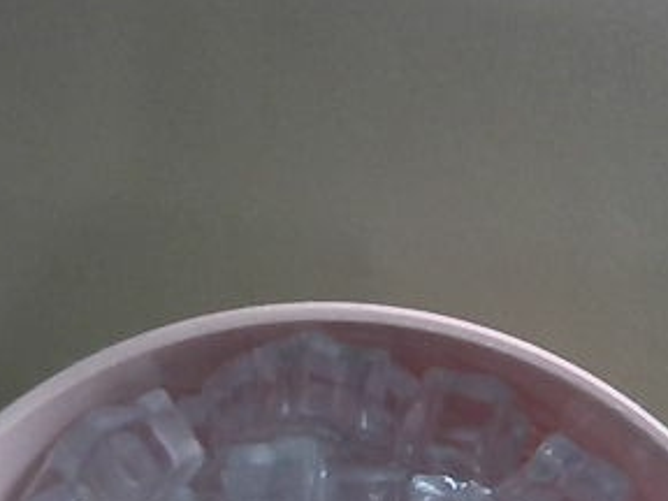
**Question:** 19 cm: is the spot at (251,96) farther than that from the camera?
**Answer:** Yes

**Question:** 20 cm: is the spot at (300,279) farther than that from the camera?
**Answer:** Yes

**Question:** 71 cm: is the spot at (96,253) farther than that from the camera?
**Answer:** No

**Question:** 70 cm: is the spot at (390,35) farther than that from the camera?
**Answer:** No

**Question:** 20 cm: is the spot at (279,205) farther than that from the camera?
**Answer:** Yes

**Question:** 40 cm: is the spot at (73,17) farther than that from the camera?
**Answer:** No

